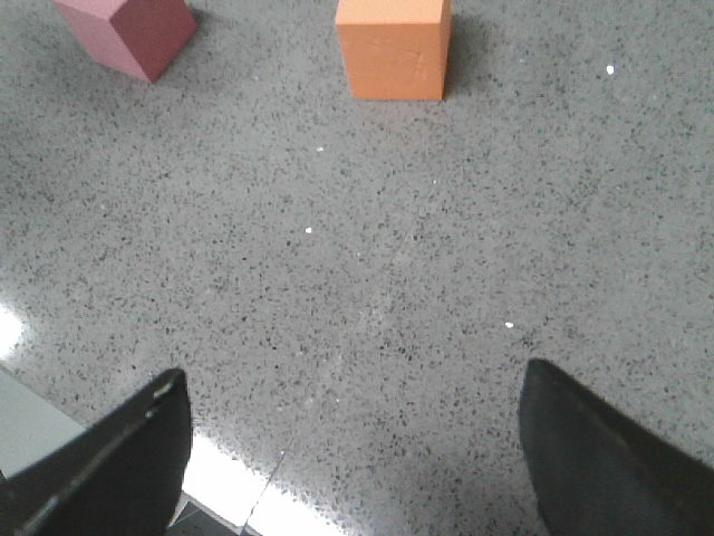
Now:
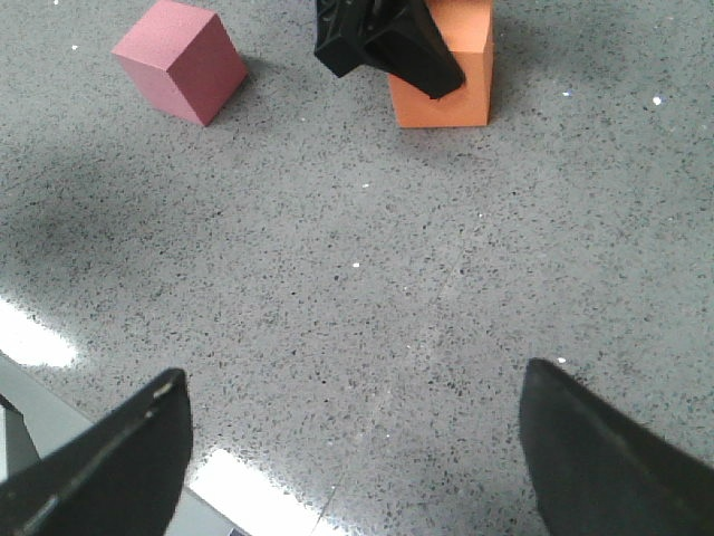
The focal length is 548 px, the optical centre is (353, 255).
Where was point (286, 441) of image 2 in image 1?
[235, 407]
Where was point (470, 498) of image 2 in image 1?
[417, 460]
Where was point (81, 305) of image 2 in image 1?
[20, 269]
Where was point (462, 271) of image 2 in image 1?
[415, 238]
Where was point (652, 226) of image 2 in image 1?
[600, 194]
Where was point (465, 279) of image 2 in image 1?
[418, 245]
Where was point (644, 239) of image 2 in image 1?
[592, 207]
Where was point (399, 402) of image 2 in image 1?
[350, 367]
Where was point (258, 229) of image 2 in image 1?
[207, 192]
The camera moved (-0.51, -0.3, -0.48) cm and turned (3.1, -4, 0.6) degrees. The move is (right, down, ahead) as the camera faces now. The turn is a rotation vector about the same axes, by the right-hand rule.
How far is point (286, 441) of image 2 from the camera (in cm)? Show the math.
Match in image 1: (235, 407)
Lens distortion: small
Without the rotation = (235, 407) rotated by (-3.1, 4, -0.6) degrees = (275, 438)
Shift in x = 275 - 286 = -11 px
Pixels from centre = 275 - 353 = -78 px
Depth = (focal length * move right - pixels from centre * move ahead) / shift = (548 * (-0.51) - (-78) * (-0.48)) / (-11) = (-279.48 - 37.44) / (-11) = -316.92 / (-11) = 28.8 cm
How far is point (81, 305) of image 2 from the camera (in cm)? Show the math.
Match in image 1: (20, 269)
Lens distortion: small
Without the rotation = (20, 269) rotated by (-3.1, 4, -0.6) degrees = (70, 301)
Shift in x = 70 - 81 = -11 px
Pixels from centre = 70 - 353 = -283 px
Depth = (focal length * move right - pixels from centre * move ahead) / shift = (548 * (-0.51) - (-283) * (-0.48)) / (-11) = (-279.48 - 135.84) / (-11) = -415.32 / (-11) = 37.8 cm
